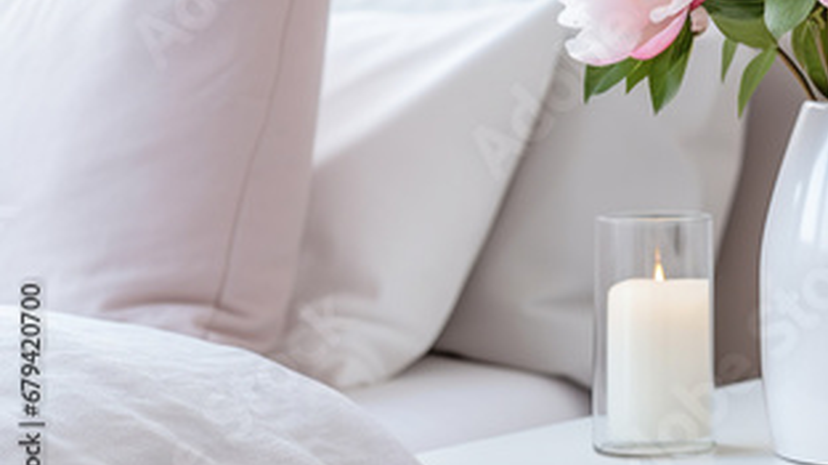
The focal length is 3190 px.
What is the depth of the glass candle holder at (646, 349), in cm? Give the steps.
Edge pixels: (657, 213), (655, 455)
Physical size ≈ 14.9 cm
Apparent size = √((657 − 655)² + (455 − 213)²) = 242 px
Depth = focal length × physical size / apparent size = 3190 × 14.9 / 242 = 196.4 cm
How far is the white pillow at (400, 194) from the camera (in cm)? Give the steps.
Edge pixels: (448, 11), (390, 377)
Physical size ≈ 27.7 cm
Apparent size = √((448 − 390)² + (377 − 11)²) = 371 px
Depth = focal length × physical size / apparent size = 3190 × 27.7 / 371 = 238.2 cm
